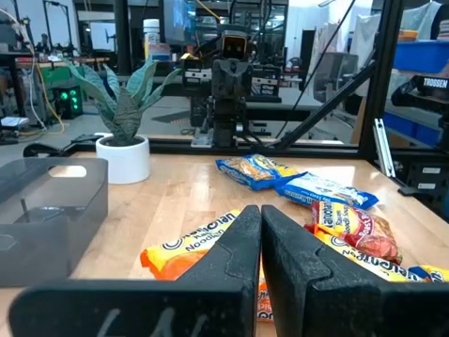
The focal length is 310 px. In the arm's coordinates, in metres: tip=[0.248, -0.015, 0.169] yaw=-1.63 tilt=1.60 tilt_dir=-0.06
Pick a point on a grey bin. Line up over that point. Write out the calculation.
Grey bin: pixel (15, 225)
Spot straight below the gripper: below the image
Offset right in the image ≈ -0.215 m
Offset up in the image ≈ 0.155 m
Image right, in the arm's axes = (cos(yaw), sin(yaw)) = (cos(-1.63), sin(-1.63)) = (-0.059, -0.998)
Image up, in the arm's axes = (-sin(yaw), cos(yaw)) = (0.998, -0.059)
Move = offset right * image right + offset up * image up = -0.215 * (-0.059, -0.998) + 0.155 * (0.998, -0.059) = (0.167, 0.205) m
Target = tip + move = (0.248, -0.015) + (0.167, 0.205) = (0.415, 0.190) m
Distance to move = sqrt(0.167^2 + 0.205^2) = 0.264 m
Lined up to begin with (within 0.02 m)? 0.264 >= 0.02, so no
